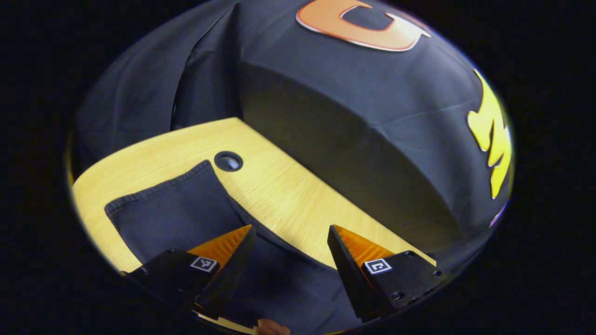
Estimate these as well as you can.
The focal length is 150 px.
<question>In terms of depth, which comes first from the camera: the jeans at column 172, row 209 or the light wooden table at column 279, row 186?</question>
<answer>jeans</answer>
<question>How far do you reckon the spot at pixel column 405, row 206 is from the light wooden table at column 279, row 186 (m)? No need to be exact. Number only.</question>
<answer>0.31</answer>
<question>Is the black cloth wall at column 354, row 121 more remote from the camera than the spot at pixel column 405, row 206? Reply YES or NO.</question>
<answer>NO</answer>
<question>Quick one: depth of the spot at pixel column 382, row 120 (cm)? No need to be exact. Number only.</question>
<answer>22</answer>
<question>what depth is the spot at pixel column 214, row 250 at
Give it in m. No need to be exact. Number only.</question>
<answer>0.08</answer>
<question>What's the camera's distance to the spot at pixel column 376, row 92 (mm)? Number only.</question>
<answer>201</answer>
